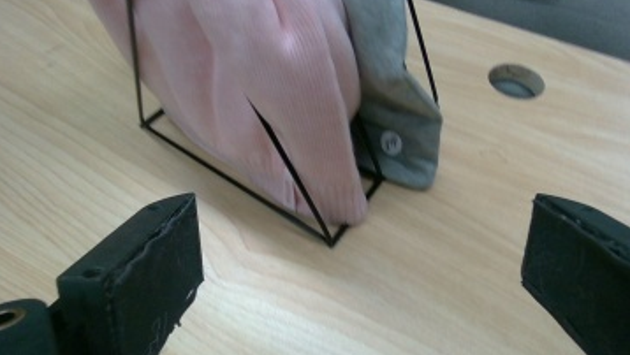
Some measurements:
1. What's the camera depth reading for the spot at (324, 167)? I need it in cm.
roughly 20.8 centimetres
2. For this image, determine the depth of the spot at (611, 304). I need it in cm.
roughly 6.6 centimetres
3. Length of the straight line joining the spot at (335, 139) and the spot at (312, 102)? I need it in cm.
roughly 2.9 centimetres
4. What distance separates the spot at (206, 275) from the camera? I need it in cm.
roughly 24.2 centimetres
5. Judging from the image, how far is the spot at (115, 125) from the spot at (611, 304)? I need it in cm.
roughly 34.5 centimetres
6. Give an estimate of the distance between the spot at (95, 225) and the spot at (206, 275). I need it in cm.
roughly 9.0 centimetres
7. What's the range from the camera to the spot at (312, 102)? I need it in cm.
roughly 16.9 centimetres
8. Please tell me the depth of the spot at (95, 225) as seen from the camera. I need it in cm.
roughly 26.6 centimetres
